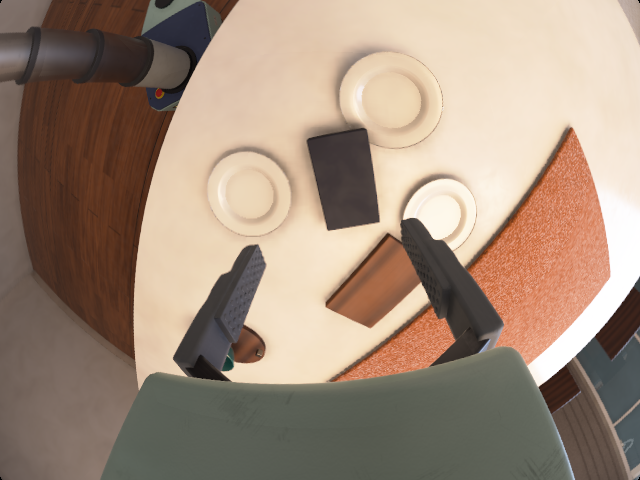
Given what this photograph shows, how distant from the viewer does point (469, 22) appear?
0.180m

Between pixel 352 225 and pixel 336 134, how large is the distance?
0.381 feet

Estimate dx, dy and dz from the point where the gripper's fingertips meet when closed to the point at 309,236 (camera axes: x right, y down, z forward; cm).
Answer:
(-2.1, -0.7, 20.6)

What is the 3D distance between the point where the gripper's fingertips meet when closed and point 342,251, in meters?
0.218

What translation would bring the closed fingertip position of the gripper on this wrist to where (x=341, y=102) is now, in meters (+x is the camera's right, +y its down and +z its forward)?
(0.019, -0.162, 0.113)

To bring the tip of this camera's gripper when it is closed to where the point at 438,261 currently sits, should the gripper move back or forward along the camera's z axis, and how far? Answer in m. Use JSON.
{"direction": "back", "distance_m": 0.050}

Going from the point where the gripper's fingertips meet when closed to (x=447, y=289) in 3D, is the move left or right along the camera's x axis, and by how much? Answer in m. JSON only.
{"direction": "right", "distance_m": 0.038}

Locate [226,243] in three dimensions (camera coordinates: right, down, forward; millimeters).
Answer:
(-145, 5, 353)

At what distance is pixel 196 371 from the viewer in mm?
63

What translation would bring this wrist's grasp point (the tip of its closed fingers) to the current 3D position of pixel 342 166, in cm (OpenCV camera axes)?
(2.0, -8.7, 13.4)

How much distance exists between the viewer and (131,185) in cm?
108.6

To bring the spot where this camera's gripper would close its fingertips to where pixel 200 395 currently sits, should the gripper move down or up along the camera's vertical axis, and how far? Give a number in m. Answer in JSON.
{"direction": "down", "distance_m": 0.030}

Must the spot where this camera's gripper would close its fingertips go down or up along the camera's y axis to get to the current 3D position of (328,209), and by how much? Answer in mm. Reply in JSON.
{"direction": "up", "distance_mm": 40}

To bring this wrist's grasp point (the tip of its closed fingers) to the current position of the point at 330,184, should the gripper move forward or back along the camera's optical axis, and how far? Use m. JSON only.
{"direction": "forward", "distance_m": 0.145}

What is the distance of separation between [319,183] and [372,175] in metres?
0.064

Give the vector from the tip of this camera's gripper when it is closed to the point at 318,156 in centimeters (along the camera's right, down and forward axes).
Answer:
(-0.7, -9.8, 12.9)

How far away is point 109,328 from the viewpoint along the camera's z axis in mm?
1839

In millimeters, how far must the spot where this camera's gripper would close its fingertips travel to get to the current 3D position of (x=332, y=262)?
228

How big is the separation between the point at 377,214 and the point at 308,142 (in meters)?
0.123

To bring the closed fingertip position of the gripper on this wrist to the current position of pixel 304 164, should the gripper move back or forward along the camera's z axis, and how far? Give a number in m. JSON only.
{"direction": "forward", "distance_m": 0.159}
